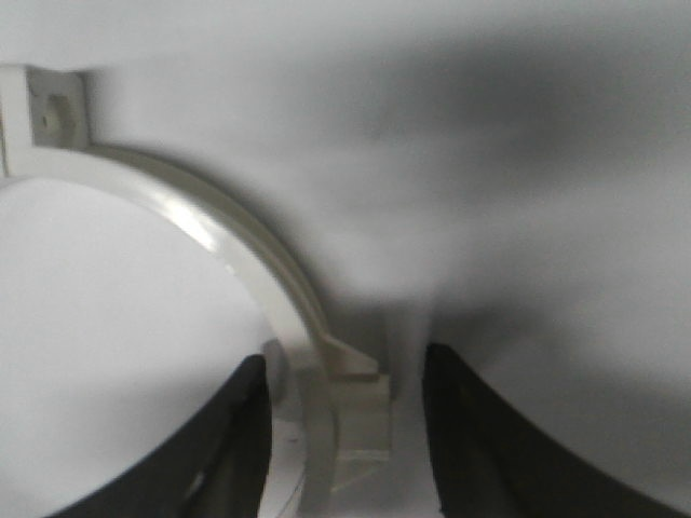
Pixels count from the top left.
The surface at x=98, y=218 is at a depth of 13 centimetres.
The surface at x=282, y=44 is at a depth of 12 centimetres.
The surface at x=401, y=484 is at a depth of 13 centimetres.
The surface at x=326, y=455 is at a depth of 11 centimetres.
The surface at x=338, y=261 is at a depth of 12 centimetres.
